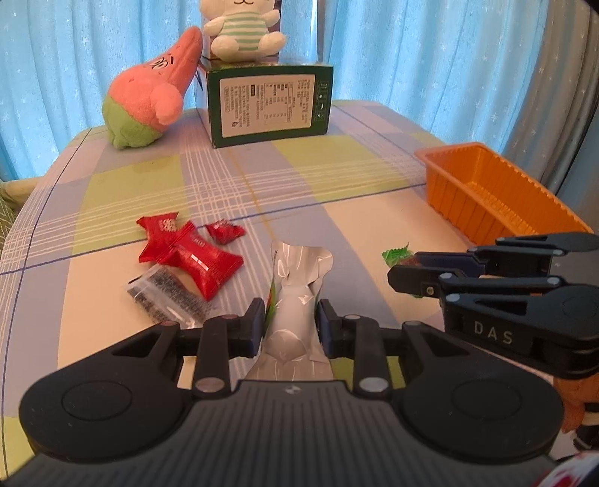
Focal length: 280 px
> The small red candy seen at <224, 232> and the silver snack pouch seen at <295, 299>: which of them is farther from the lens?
The small red candy is more distant.
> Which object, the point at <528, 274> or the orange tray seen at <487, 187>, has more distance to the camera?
Farther: the orange tray seen at <487, 187>
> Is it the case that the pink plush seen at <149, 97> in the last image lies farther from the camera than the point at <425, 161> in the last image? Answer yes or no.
Yes
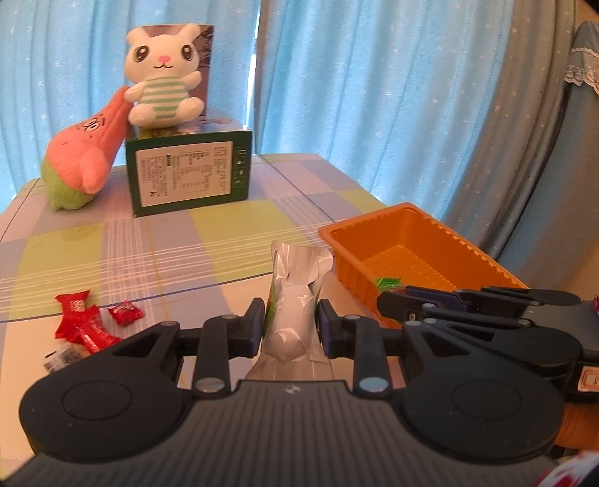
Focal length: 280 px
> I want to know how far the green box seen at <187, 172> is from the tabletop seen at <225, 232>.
Estimated: 0.112 m.
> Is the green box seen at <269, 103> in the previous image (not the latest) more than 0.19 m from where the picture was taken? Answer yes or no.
Yes
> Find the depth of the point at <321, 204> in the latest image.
About 0.516 m from the camera.
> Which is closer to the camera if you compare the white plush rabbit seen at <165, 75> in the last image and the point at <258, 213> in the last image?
The white plush rabbit seen at <165, 75> in the last image is closest.
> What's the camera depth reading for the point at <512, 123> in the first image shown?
Approximately 0.737 m.
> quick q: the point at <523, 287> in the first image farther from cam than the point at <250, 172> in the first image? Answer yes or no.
No
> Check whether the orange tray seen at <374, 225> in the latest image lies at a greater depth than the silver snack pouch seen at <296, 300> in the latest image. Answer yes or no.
Yes
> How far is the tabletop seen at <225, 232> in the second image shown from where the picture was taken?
About 0.402 m.
